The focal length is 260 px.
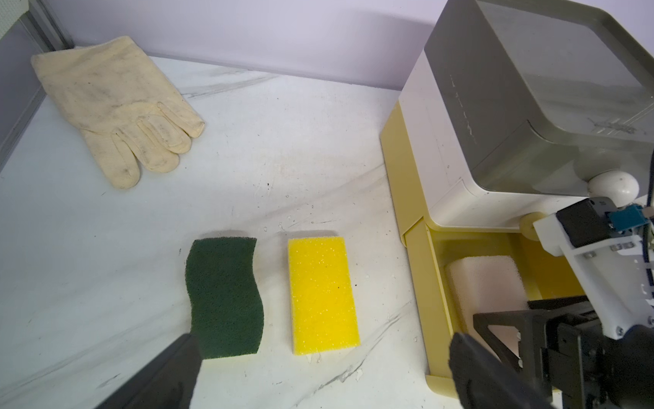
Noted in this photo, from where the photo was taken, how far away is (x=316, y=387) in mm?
262

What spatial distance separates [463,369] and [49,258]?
0.38 meters

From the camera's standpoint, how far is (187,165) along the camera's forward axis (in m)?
0.34

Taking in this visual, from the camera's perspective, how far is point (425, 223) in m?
0.31

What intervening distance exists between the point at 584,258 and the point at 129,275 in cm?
41.1

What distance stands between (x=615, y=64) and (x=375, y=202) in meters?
0.28

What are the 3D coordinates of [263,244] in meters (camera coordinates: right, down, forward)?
(-0.077, 0.045, 0.317)

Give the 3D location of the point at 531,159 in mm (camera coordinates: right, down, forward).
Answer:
(155, -32, 194)

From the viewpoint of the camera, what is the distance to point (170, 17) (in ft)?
1.33

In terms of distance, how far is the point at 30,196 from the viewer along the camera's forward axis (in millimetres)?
289

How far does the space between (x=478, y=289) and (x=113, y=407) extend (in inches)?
12.35

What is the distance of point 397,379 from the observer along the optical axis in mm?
280

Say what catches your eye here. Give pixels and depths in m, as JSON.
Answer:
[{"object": "yellow sponge", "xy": [322, 294], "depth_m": 0.284}, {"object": "cream work glove", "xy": [121, 104], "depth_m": 0.353}]

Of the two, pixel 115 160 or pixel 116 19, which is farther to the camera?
pixel 116 19

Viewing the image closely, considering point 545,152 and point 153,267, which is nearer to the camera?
point 545,152

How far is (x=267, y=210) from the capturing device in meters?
0.34

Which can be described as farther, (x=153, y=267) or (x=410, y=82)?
(x=410, y=82)

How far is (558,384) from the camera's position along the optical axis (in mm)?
189
